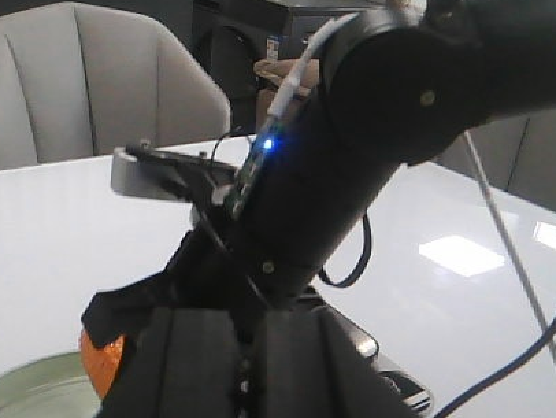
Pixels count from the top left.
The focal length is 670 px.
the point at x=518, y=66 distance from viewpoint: 11.5 inches.
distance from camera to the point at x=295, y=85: 12.4 inches.
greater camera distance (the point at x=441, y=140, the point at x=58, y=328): The point at x=58, y=328.
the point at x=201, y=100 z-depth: 50.7 inches.
